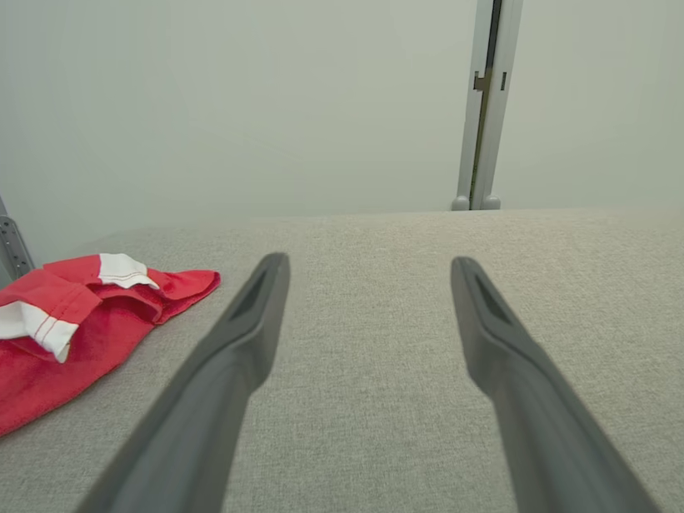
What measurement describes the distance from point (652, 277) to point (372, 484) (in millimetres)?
324

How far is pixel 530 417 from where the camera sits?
6.5cm

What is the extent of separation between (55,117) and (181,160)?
240 mm

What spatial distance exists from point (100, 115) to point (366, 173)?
53.4 centimetres

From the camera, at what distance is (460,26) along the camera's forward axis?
0.737 m

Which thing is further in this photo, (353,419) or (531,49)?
(531,49)

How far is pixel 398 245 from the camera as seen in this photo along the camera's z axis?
16.89 inches

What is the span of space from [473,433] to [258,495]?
127 mm

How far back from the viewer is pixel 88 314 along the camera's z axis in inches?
10.21

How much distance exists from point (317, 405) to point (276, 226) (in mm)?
273

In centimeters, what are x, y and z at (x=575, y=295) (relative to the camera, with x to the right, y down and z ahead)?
(20.1, 3.3, 34.1)

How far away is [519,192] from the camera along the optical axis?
900mm

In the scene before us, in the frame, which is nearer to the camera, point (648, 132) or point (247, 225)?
point (247, 225)

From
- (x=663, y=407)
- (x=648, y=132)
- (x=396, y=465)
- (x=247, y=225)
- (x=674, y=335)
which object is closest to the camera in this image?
(x=396, y=465)

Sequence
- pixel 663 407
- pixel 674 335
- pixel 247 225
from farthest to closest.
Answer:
pixel 247 225, pixel 674 335, pixel 663 407

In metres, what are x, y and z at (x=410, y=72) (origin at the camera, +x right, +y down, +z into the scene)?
(0.134, -0.357, 0.773)

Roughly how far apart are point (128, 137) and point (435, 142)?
2.027 feet

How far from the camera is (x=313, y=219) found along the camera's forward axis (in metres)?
0.501

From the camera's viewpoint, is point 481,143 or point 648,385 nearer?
point 648,385

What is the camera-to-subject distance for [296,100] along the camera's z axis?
0.787m

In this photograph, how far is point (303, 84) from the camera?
774 millimetres

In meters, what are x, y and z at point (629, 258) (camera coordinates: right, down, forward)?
(0.291, 0.002, 0.394)

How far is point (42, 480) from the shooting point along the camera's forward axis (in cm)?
22.6
